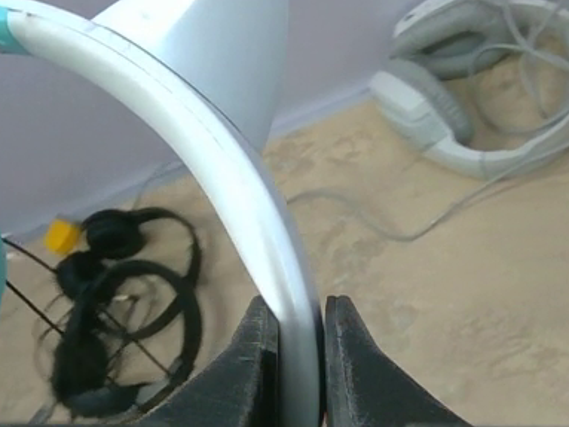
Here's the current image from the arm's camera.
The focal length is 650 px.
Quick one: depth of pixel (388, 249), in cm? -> 63.5 cm
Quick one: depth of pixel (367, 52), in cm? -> 70.5 cm
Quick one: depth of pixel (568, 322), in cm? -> 51.8 cm
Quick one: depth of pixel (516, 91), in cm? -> 63.1 cm
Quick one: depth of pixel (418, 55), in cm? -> 65.5 cm
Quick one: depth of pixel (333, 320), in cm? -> 12.2 cm
